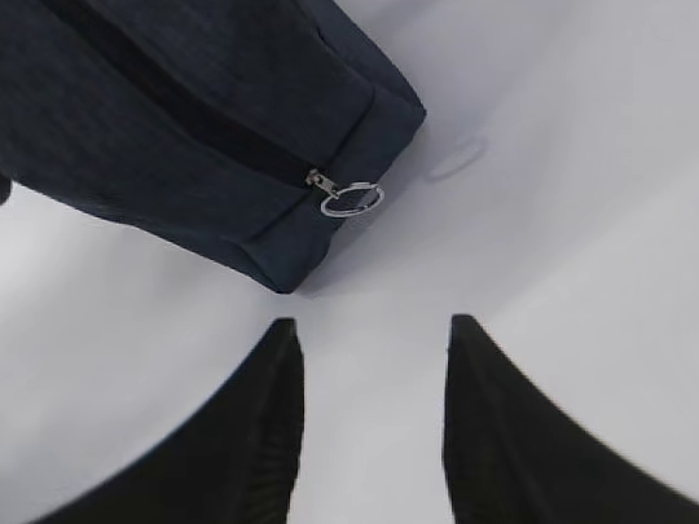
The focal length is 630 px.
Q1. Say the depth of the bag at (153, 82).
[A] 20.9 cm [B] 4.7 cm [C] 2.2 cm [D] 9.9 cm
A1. [A] 20.9 cm

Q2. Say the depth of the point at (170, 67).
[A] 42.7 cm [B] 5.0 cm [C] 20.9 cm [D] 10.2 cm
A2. [C] 20.9 cm

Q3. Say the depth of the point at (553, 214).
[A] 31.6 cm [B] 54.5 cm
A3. [A] 31.6 cm

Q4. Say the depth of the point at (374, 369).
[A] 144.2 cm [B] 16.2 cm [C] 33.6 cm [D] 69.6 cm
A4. [C] 33.6 cm

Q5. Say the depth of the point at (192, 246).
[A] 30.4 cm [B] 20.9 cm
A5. [A] 30.4 cm

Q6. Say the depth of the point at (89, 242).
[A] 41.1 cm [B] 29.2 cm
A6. [A] 41.1 cm

